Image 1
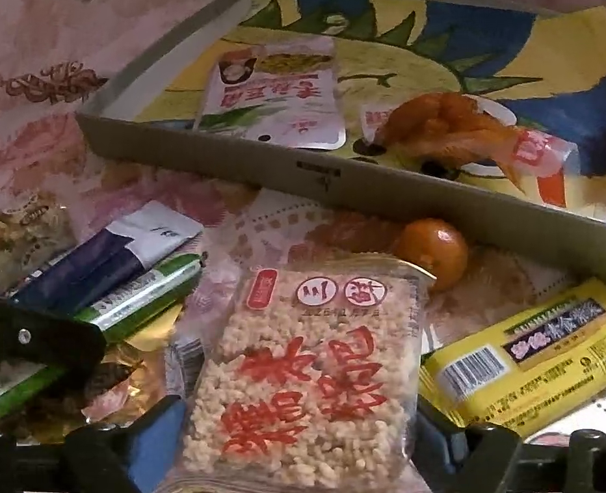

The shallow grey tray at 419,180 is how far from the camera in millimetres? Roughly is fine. 215
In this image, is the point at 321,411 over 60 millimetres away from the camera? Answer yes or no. yes
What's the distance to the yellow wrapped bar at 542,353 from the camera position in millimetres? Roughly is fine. 175
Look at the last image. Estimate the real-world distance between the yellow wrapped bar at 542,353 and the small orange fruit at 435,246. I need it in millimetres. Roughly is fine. 65
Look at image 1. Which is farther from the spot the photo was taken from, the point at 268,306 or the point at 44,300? point at 44,300
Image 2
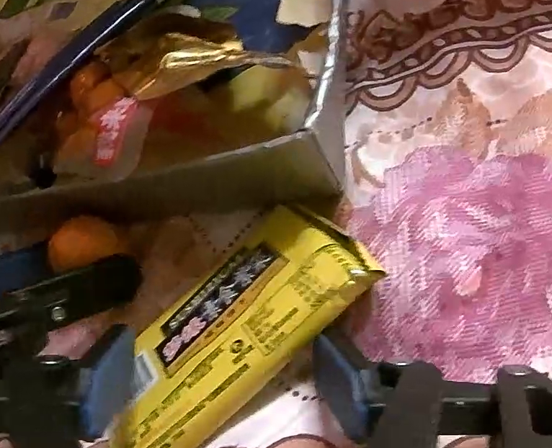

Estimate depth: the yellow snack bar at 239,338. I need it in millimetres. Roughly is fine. 159
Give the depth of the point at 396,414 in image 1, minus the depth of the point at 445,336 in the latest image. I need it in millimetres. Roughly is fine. -22
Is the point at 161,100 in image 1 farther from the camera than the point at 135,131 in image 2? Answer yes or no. yes
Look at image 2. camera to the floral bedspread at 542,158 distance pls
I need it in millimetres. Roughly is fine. 157
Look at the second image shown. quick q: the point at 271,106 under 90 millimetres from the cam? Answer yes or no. no
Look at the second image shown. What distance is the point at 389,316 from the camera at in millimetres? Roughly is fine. 152
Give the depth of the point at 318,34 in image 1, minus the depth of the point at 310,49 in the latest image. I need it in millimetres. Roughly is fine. 194
